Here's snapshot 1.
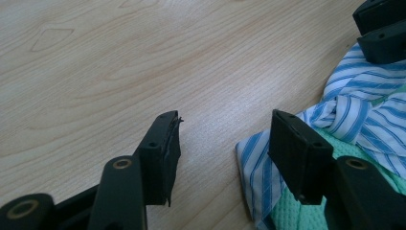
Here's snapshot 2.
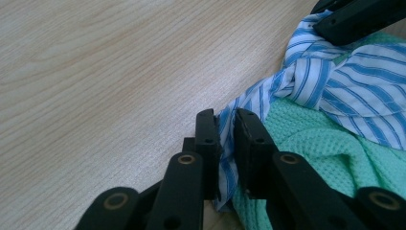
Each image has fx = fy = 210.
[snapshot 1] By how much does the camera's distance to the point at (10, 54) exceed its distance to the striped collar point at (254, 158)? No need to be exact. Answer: Roughly 33 millimetres.
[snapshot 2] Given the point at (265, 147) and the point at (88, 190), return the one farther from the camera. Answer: The point at (88, 190) is more distant.
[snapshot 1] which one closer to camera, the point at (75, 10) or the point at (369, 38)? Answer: The point at (369, 38).
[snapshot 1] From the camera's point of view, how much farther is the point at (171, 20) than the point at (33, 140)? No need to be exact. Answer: That's about 35 millimetres.
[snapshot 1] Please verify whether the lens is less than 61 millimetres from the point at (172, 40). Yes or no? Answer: No
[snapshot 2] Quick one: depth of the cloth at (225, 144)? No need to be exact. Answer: Its depth is about 92 millimetres.
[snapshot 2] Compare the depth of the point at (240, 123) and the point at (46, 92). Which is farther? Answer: I think the point at (46, 92).
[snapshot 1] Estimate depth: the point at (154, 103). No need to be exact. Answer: Depth: 134 millimetres.
